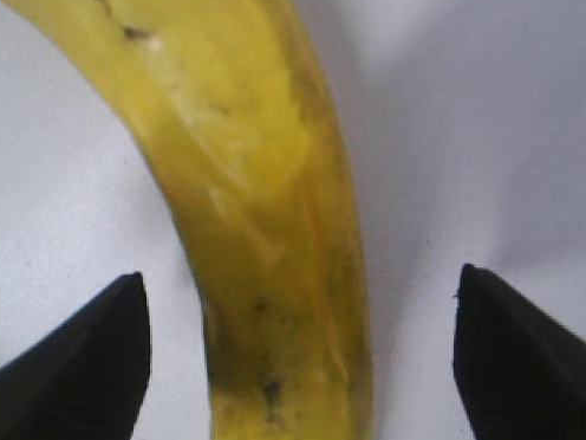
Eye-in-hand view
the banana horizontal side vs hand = left
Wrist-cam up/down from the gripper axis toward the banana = up
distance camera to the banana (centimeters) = 8.7
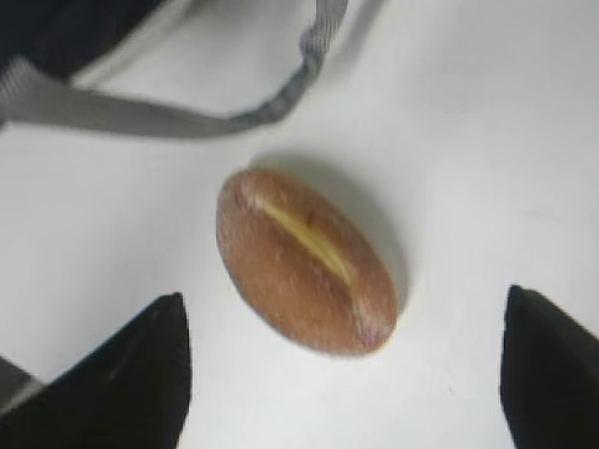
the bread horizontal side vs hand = left
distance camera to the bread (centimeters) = 27.3
